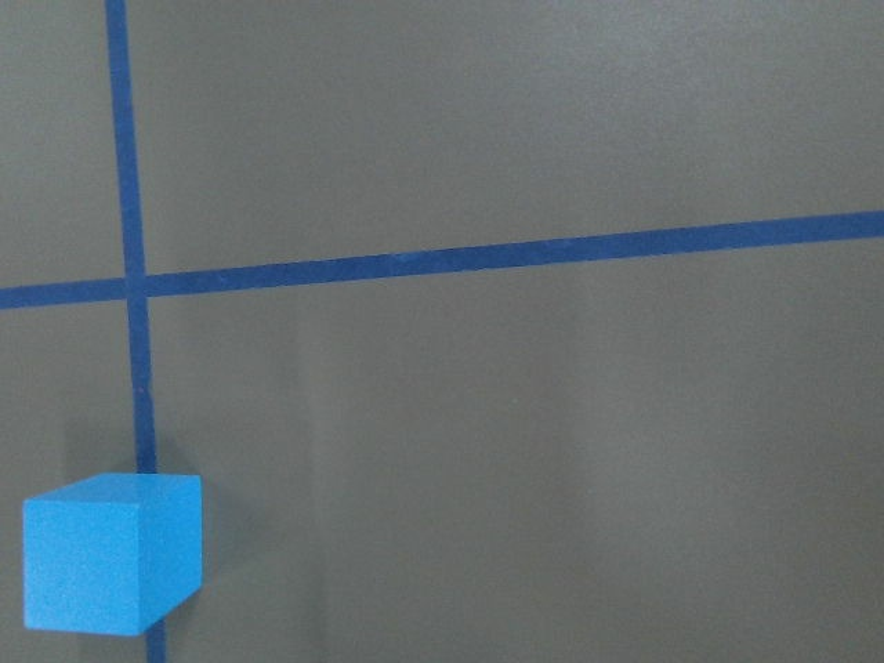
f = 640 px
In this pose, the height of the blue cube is 5.0 centimeters.
